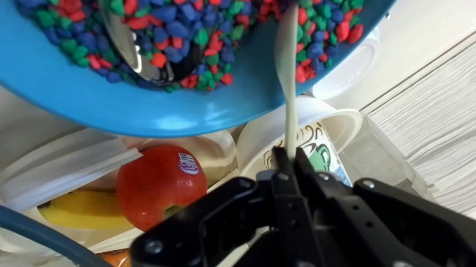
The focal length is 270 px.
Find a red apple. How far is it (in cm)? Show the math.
Position in the image: (161, 184)
Edge pixels: (119, 206), (195, 159)
Span in the image = √((195 − 119)² + (206 − 159)²) = 89 px
Real span ≈ 7.0 cm
Depth = focal length × real span ÷ span in the image = 270 × 7.0 ÷ 89 = 21.2 cm
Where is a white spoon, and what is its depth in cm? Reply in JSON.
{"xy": [286, 34], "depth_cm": 13.4}
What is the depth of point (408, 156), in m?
0.376
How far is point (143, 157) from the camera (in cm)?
22.2
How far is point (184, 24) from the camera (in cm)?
11.8
